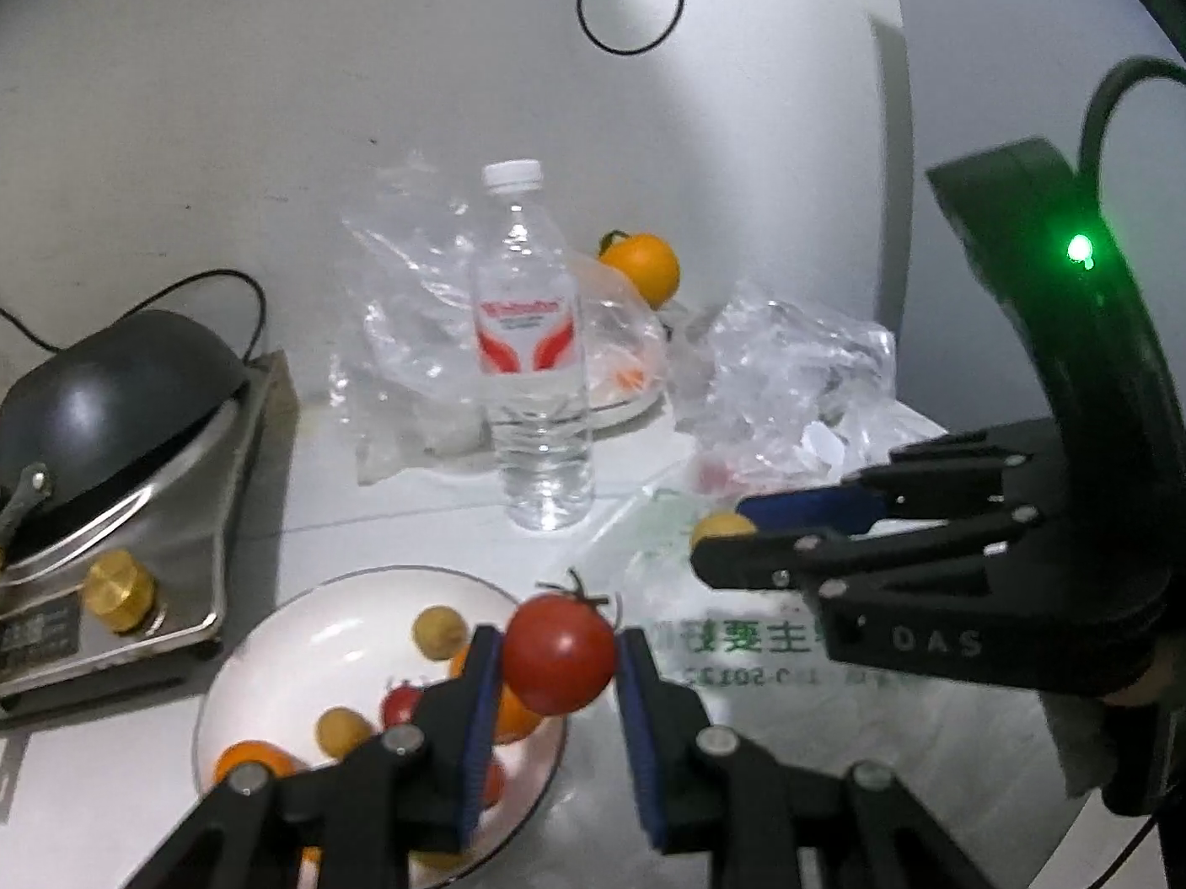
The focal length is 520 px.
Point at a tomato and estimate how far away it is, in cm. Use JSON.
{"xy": [559, 656], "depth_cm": 10.8}
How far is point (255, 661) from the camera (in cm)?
22.9
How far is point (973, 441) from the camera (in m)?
0.137
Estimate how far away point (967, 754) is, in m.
0.169
